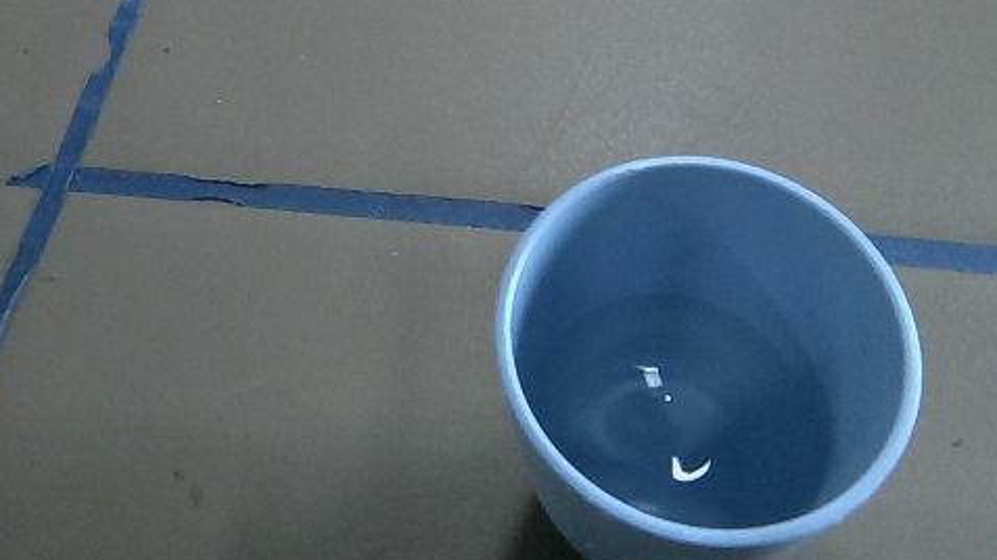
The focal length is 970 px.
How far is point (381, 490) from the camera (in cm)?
27.3
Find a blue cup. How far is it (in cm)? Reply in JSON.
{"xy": [709, 356], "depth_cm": 25.1}
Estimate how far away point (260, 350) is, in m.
0.297
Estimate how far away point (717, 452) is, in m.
0.255
